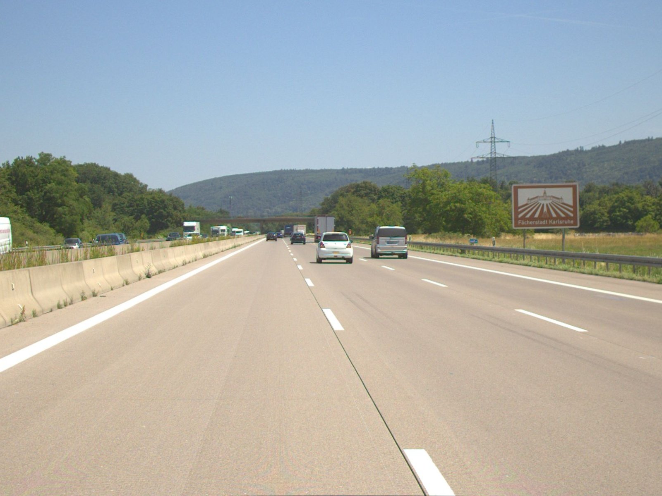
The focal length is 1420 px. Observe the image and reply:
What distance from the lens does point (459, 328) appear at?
880 inches

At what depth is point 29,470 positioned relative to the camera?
907cm

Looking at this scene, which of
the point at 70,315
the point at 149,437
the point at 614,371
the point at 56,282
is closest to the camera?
the point at 149,437

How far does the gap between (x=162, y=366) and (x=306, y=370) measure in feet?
5.53

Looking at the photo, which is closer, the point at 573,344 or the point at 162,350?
the point at 162,350

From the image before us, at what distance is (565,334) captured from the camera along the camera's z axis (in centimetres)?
2144

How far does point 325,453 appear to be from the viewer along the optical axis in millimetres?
9841

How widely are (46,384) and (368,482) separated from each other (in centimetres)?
619

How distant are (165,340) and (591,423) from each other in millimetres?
9336

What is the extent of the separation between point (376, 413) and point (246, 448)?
2.30 metres

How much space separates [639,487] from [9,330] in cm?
1431

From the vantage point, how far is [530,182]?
7668 cm

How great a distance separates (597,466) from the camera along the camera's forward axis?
9.29 meters

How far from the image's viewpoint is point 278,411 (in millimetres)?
12089

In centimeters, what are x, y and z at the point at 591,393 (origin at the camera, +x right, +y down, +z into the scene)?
(250, 139, 1360)

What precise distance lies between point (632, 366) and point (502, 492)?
8296mm

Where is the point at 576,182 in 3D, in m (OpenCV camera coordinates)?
(13.36, -3.53, 76.96)

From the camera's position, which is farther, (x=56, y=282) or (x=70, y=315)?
(x=56, y=282)

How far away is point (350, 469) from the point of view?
9.09 metres

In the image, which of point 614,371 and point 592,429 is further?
point 614,371

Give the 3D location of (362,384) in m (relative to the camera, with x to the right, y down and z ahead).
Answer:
(0.31, 1.37, 14.34)

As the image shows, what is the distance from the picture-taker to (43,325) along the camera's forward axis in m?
22.6

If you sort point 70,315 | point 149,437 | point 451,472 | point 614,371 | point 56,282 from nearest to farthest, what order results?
point 451,472 → point 149,437 → point 614,371 → point 70,315 → point 56,282
